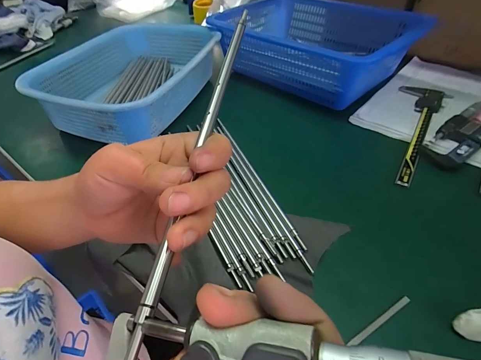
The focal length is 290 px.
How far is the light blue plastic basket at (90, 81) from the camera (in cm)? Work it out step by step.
Opposite edges: (49, 119), (220, 36)
Physical span ≈ 34.8 cm
Span in the image = √((220 - 49)² + (119 - 36)²) = 190 px
Distance = focal length · physical span / span in the image = 290 · 34.8 / 190 = 53.1 cm
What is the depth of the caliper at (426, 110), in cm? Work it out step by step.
Opposite edges: (440, 90), (395, 183)
Physical span ≈ 16.2 cm
Span in the image = √((440 - 395)² + (183 - 90)²) = 103 px
Distance = focal length · physical span / span in the image = 290 · 16.2 / 103 = 45.6 cm
